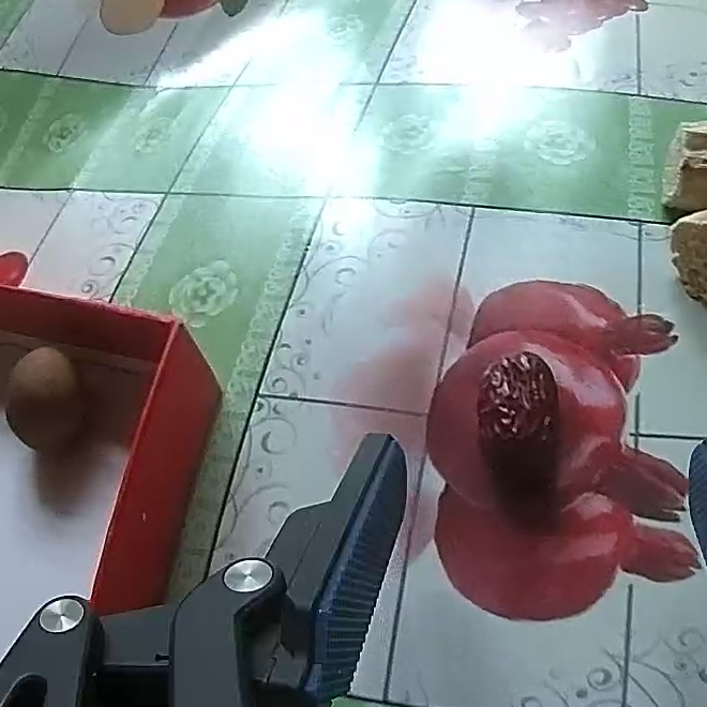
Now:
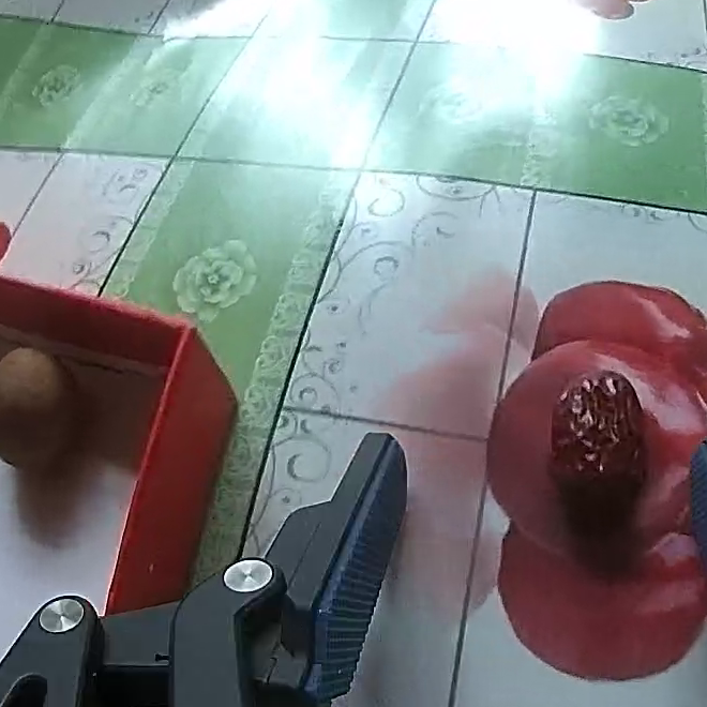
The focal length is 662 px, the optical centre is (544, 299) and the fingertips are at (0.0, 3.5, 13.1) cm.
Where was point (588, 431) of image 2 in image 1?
[504, 399]
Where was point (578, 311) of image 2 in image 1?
[508, 306]
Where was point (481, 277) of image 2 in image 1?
[425, 282]
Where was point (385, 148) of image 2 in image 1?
[347, 177]
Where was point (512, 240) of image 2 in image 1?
[453, 250]
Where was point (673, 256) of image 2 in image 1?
[595, 257]
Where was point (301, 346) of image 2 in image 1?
[274, 345]
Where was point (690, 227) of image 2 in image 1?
[611, 232]
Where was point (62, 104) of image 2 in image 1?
[69, 149]
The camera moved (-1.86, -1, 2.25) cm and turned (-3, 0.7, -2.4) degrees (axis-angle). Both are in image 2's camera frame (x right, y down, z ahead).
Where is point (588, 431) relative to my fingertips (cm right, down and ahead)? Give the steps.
In image 1: (504, 399)
Lens distortion: small
Corrected for the turn = (504, 399) rotated by (3, -0.7, 2.4) degrees = (493, 362)
Disparity in x = 493 - 588 = -95 px
Pixels from centre = 493 - 544 = -51 px
Depth = (focal length × move right - pixels from centre × move ahead) / disparity = (662 × (-1.86) - (-51) × 2.25) / (-95) = (-1231.32 - (-114.75)) / (-95) = -1116.57 / (-95) = 11.8 cm
Right of the camera = (x - centre x) × depth / focal length = (588 - 544) × 11.8 / 662 = 0.8 cm
Down from the camera = (y - centre y) × depth / focal length = (431 - 299) × 11.8 / 662 = 2.4 cm
Offset = (right, down, depth) - fingertips = (0.8, 2.4, 11.8) - (0.0, 3.5, 13.1) = (0.8, -1.1, -1.3) cm
Would closing now pinch that exact spot? maybe
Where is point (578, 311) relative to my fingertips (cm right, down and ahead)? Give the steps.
In image 1: (508, 306)
Lens distortion: small
Corrected for the turn = (508, 306) rotated by (3, -0.7, 2.4) degrees = (500, 270)
Disparity in x = 500 - 578 = -78 px
Pixels from centre = 500 - 544 = -44 px
Depth = (focal length × move right - pixels from centre × move ahead) / disparity = (662 × (-1.86) - (-44) × 2.25) / (-78) = (-1231.32 - (-99)) / (-78) = -1132.32 / (-78) = 14.5 cm
Right of the camera = (x - centre x) × depth / focal length = (578 - 544) × 14.5 / 662 = 0.7 cm
Down from the camera = (y - centre y) × depth / focal length = (311 - 299) × 14.5 / 662 = 0.3 cm
Offset = (right, down, depth) - fingertips = (0.7, 0.3, 14.5) - (0.0, 3.5, 13.1) = (0.7, -3.2, 1.4) cm
Would closing now pinch that exact spot? no
